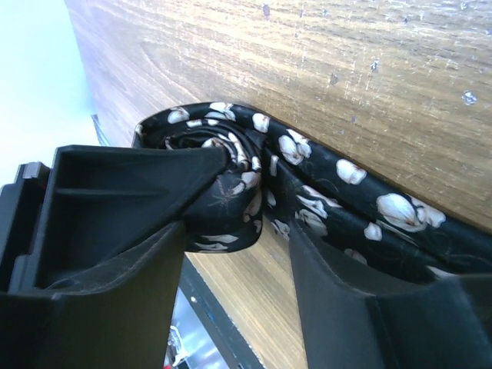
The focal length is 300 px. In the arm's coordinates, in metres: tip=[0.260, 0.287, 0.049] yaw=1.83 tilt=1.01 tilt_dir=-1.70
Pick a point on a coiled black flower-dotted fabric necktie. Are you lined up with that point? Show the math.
Coiled black flower-dotted fabric necktie: pixel (282, 177)
Where the gripper would land if lowered straight down: (239, 224)
Gap right in the picture ≈ 0.005 m
Gap up in the picture ≈ 0.023 m
Picture right, in the arm's axes = (cos(yaw), sin(yaw)) = (cos(1.83), sin(1.83)) = (-0.256, 0.967)
Picture up, in the arm's axes = (-sin(yaw), cos(yaw)) = (-0.967, -0.256)
Move = gap right × picture right + gap up × picture up = 0.005 × (-0.256, 0.967) + 0.023 × (-0.967, -0.256) = (-0.024, -0.001) m
New position = tip + move = (0.260, 0.287) + (-0.024, -0.001) = (0.236, 0.286) m
Length of the move = √((-0.024)² + (-0.001)²) = 0.024 m
Lined up (within 0.02 m)? 0.024 ≥ 0.02, so no
